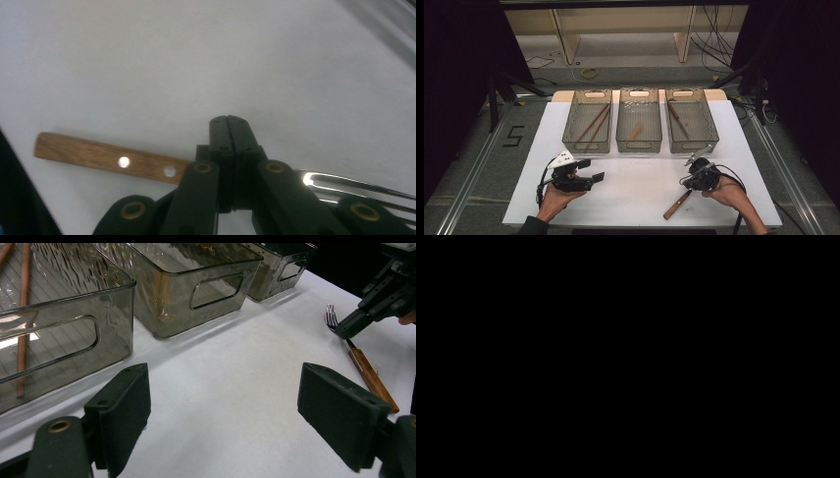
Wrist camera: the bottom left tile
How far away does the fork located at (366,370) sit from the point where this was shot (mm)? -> ~272 millimeters
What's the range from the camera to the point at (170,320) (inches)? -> ~8.5 inches
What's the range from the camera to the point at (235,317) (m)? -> ~0.299 meters
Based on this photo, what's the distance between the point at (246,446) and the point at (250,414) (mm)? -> ~30 millimeters
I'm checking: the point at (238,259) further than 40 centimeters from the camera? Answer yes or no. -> No
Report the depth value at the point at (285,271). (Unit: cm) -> ~34.5 centimeters
